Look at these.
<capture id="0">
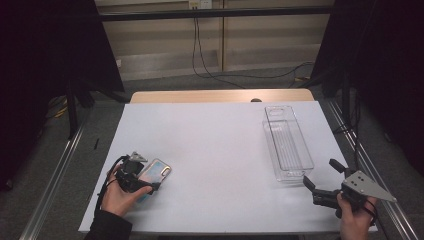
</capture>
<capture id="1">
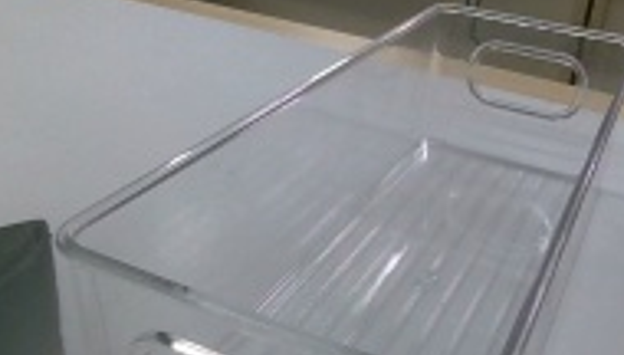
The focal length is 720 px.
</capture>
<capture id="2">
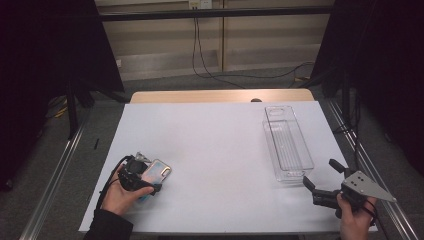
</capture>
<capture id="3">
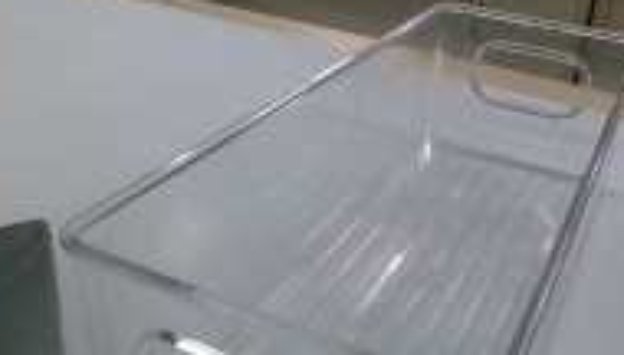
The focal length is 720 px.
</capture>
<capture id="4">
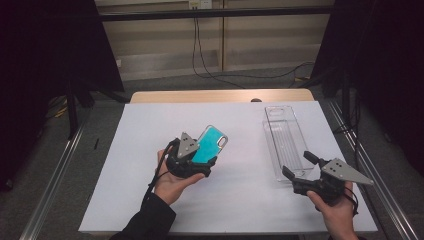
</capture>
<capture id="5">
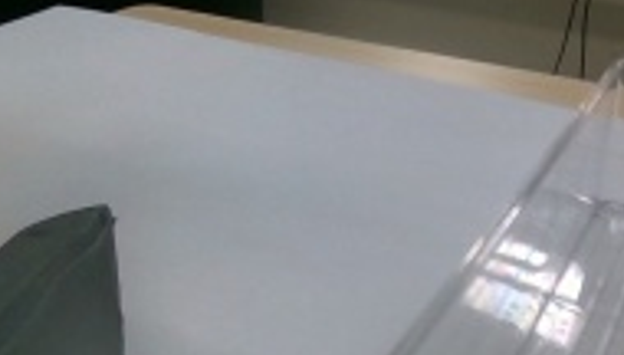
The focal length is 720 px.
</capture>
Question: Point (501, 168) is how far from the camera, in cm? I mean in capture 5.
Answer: Roughly 37.5 centimetres

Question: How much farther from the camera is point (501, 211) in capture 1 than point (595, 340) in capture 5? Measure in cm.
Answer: 5.7 centimetres

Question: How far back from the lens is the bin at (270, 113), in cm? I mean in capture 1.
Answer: Roughly 22.3 centimetres

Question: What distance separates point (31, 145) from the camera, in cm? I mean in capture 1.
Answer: Roughly 35.3 centimetres

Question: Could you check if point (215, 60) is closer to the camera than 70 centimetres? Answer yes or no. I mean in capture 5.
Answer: Yes

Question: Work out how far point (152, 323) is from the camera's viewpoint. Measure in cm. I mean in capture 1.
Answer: Roughly 14.7 centimetres

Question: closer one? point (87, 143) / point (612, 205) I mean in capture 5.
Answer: Point (612, 205)

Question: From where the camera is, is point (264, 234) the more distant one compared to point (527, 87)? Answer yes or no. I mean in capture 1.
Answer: No

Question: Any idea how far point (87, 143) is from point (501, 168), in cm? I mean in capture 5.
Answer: Roughly 24.3 centimetres

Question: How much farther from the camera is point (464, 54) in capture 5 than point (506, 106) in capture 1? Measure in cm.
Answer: 129.7 centimetres

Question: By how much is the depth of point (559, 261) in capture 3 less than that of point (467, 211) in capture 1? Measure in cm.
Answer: 15.9 centimetres

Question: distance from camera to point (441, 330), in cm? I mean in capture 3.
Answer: Roughly 24.6 centimetres

